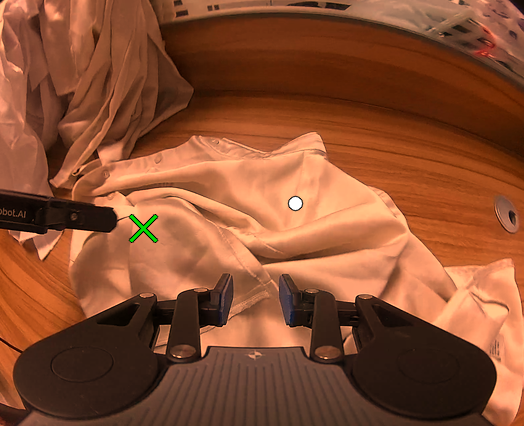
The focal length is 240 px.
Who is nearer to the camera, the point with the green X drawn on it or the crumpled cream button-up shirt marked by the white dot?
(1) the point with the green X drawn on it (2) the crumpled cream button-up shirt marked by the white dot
(1)

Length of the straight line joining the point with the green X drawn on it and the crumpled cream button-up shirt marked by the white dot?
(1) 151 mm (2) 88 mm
(1)

